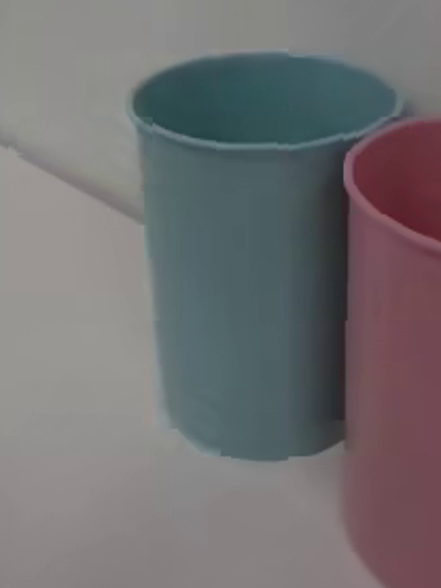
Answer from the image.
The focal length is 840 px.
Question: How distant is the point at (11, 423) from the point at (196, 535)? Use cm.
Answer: 16.2 centimetres

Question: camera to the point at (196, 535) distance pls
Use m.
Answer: 0.502 metres

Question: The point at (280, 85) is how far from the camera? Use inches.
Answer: 22.2 inches

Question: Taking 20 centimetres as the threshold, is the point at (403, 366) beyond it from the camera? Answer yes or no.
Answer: yes

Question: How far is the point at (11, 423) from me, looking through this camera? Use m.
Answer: 0.586 metres

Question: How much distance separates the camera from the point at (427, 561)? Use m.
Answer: 0.439 metres

